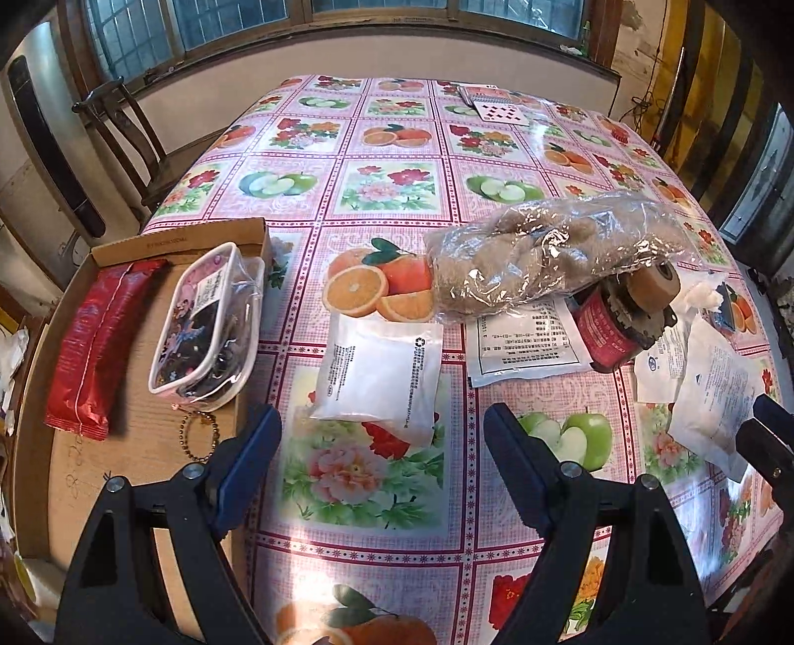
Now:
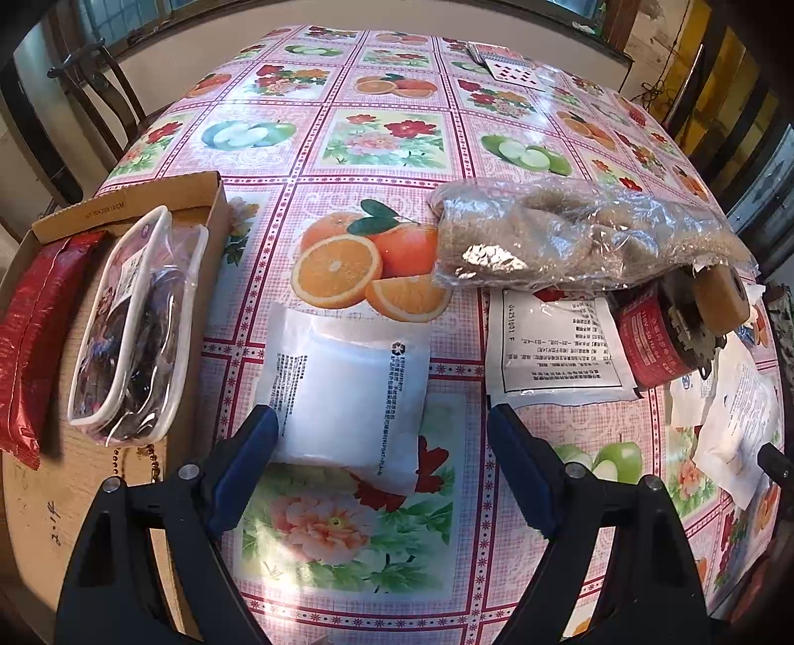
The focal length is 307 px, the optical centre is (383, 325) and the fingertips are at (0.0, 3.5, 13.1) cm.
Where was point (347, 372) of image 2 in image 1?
[383, 357]
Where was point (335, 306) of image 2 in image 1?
[355, 316]
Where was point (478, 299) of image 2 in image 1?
[459, 307]
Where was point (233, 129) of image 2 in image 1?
[265, 179]
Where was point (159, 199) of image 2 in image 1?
[215, 237]
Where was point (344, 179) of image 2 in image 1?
[357, 222]
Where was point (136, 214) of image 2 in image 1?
[194, 247]
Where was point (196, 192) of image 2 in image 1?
[246, 232]
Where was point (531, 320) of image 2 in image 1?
[499, 321]
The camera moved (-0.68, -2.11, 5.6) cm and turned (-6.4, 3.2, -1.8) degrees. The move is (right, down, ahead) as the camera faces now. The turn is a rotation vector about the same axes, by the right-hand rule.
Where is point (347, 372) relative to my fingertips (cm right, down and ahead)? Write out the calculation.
Match in image 1: (383, 357)
Lens distortion: small
Without the rotation = (383, 357) rotated by (6.4, -3.2, 1.8) degrees = (365, 322)
Parallax in y = 322 - 372 = -50 px
Pixels from centre = 322 - 325 = -3 px
Depth = (focal length × move down - pixels from centre × move ahead) / parallax = (307 × (-2.11) - (-3) × 5.6) / (-50) = (-647.77 - (-16.8)) / (-50) = -630.97 / (-50) = 12.6 cm
Right of the camera = (x - centre x) × depth / focal length = (347 - 383) × 12.6 / 307 = -1.5 cm
Down from the camera = (y - centre y) × depth / focal length = (372 - 325) × 12.6 / 307 = 1.9 cm
Offset = (right, down, depth) - fingertips = (-1.5, 1.9, 12.6) - (0.0, 3.5, 13.1) = (-1.5, -1.6, -0.5) cm
Between the fingers? maybe
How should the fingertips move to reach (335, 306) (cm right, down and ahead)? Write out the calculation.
Match in image 1: (355, 316)
Lens distortion: small
Without the rotation = (355, 316) rotated by (6.4, -3.2, 1.8) degrees = (338, 280)
Parallax in y = 280 - 306 = -26 px
Pixels from centre = 280 - 325 = -45 px
Depth = (focal length × move down - pixels from centre × move ahead) / parallax = (307 × (-2.11) - (-45) × 5.6) / (-26) = (-647.77 - (-252)) / (-26) = -395.77 / (-26) = 15.2 cm
Right of the camera = (x - centre x) × depth / focal length = (335 - 383) × 15.2 / 307 = -2.4 cm
Down from the camera = (y - centre y) × depth / focal length = (306 - 325) × 15.2 / 307 = -0.9 cm
Offset = (right, down, depth) - fingertips = (-2.4, -0.9, 15.2) - (0.0, 3.5, 13.1) = (-2.4, -4.4, 2.1) cm
Between the fingers? no
